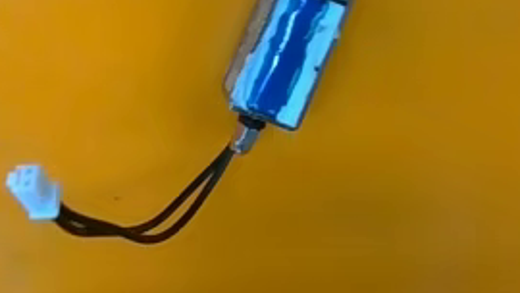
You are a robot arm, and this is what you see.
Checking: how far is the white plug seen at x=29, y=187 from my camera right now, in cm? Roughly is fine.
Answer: The camera is 16 cm from the white plug seen at x=29, y=187.
